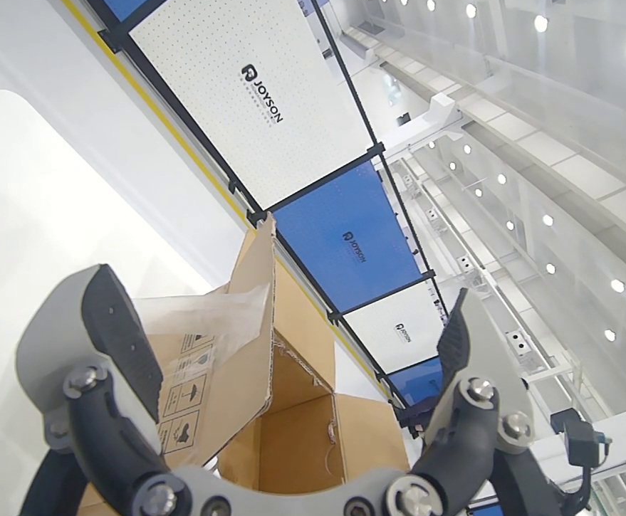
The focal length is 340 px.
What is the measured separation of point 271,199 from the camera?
9.036ft

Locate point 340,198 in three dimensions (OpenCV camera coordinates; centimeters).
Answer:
(22.1, -47.1, 277.8)

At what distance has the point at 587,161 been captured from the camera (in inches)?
205.45

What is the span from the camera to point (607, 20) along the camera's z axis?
3.96m

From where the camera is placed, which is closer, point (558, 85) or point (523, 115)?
point (558, 85)

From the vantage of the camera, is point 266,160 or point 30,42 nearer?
point 30,42

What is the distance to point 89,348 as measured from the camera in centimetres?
7.7

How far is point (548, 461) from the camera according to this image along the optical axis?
4705 millimetres

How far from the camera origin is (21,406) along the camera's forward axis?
28.7 centimetres

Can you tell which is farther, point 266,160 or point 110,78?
point 266,160

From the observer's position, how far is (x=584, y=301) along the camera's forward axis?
5913 mm

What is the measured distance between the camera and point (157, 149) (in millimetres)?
1955

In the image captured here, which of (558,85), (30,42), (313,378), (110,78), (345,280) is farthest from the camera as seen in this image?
(558,85)

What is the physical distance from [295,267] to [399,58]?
21.436 ft

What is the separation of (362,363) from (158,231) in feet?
9.94

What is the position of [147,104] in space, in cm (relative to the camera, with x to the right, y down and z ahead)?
(-104.0, -97.3, 208.0)

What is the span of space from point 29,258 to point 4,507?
0.829 feet

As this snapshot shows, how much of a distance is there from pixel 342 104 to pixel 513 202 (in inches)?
217.32

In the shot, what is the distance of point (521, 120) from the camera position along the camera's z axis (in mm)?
6095

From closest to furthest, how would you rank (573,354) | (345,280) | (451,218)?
(345,280) → (573,354) → (451,218)

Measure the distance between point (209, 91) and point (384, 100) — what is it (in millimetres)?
6081

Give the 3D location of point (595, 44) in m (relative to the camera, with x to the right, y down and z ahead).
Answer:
(3.524, -2.672, 4.272)

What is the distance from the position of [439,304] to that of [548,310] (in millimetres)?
4107
